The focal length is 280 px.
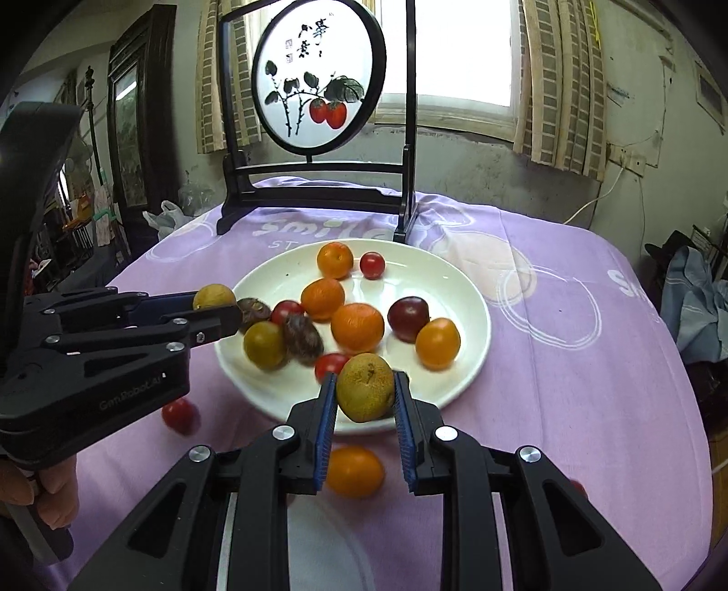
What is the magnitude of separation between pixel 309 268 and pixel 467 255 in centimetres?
21.3

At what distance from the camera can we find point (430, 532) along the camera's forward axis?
13.5 centimetres

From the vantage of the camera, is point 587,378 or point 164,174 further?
point 164,174

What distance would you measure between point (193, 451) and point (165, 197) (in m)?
1.665

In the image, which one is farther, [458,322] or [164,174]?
[164,174]

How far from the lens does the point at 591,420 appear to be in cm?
17.4

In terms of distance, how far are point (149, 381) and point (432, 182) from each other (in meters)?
1.079

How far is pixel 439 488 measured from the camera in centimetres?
6.6

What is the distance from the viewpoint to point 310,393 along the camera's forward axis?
212mm

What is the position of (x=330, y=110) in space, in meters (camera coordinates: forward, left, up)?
(0.337, 0.053, 0.297)

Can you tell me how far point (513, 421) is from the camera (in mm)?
191

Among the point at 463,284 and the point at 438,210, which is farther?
the point at 438,210

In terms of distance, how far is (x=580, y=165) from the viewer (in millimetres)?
593

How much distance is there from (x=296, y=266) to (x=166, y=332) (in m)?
0.256

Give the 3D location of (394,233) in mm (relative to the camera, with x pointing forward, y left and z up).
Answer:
(393, -41, 110)

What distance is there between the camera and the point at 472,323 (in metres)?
0.248

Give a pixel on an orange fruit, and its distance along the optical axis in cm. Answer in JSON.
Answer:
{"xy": [355, 471], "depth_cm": 14.8}

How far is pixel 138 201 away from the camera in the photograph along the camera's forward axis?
1136 millimetres
